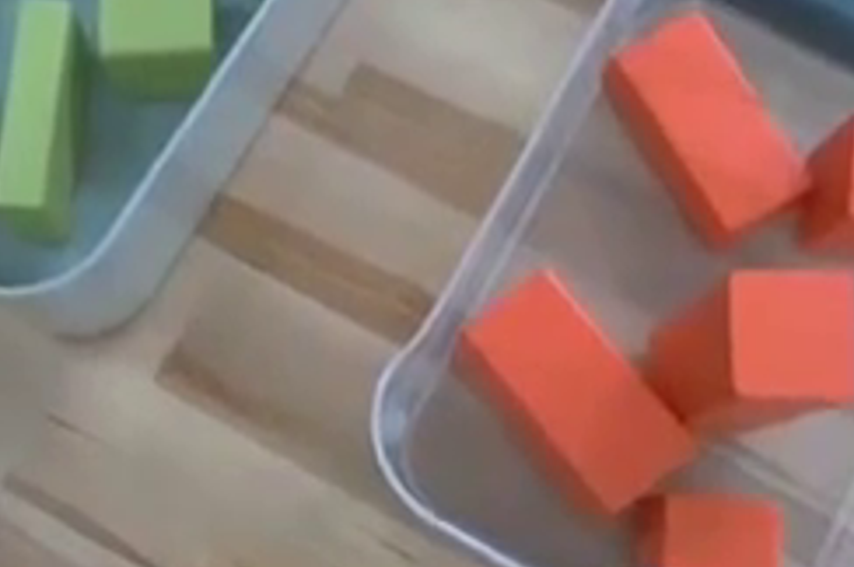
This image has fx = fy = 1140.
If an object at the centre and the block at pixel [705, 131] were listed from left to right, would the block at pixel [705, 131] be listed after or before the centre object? After
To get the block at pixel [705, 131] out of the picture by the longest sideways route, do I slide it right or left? Left
